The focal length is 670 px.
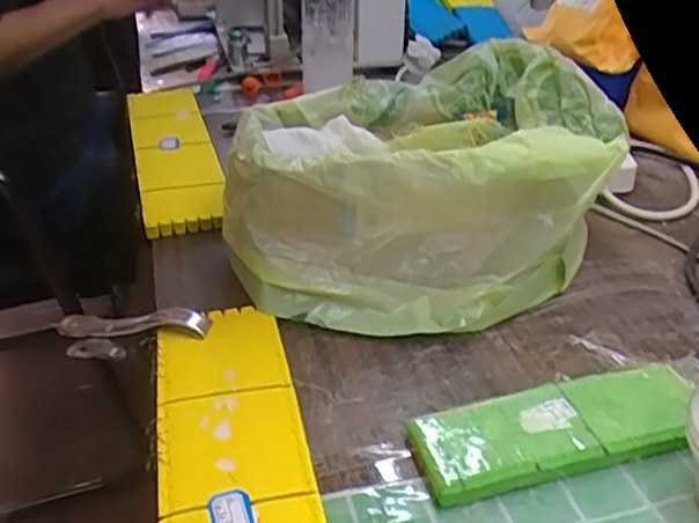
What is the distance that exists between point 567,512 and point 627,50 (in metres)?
0.552

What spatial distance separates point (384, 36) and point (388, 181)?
0.504 m

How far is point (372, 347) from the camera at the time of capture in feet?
1.508

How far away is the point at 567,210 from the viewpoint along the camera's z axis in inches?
18.82

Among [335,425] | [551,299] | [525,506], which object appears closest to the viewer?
[525,506]

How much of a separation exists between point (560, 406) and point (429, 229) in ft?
0.517

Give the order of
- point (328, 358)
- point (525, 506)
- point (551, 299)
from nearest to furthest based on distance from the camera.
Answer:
point (525, 506), point (328, 358), point (551, 299)

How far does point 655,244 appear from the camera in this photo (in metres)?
0.578

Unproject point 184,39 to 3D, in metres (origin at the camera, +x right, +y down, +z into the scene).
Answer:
(-0.288, -0.386, 1.166)

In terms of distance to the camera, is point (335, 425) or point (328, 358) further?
point (328, 358)

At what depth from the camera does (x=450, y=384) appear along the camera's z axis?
432 millimetres

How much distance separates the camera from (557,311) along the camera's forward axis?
1.625 ft

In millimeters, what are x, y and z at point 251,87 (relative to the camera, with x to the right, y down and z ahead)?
(-133, -237, 911)

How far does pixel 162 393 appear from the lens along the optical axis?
0.407 metres

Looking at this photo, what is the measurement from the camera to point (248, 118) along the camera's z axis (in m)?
0.520

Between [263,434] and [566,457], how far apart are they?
168mm

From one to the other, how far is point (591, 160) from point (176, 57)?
2.545 feet

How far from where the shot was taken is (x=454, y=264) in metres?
0.500

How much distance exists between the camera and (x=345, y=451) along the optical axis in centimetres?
38.4

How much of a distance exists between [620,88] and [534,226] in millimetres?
367

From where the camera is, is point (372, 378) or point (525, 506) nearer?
point (525, 506)

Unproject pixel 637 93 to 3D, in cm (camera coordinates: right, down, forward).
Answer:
(32.5, -19.0, 75.6)

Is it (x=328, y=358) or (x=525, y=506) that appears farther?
(x=328, y=358)
